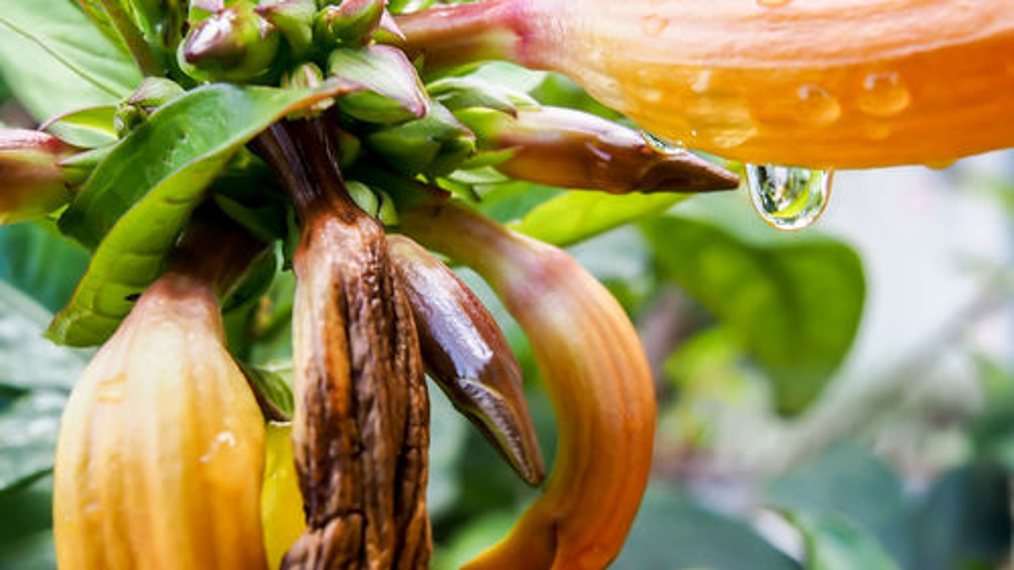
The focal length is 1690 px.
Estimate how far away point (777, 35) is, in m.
0.110
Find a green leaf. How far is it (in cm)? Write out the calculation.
Position in the image: (157, 195)
Opposite edges: (47, 333), (244, 88)
Size in pixels = √((244 - 47)² + (333 - 88)²) = 314 px
Physical size ≈ 2.1 cm
Distance = focal length · physical size / size in pixels = 1690 · 2.1 / 314 = 11.3 cm
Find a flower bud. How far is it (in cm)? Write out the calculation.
Position in the image: (589, 153)
Opposite edges: (457, 114), (737, 185)
Size in pixels = √((737 - 457)² + (185 - 114)²) = 289 px
Physical size ≈ 2.1 cm
Distance = focal length · physical size / size in pixels = 1690 · 2.1 / 289 = 12.3 cm
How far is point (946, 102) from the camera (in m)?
0.107
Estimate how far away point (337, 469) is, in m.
0.101
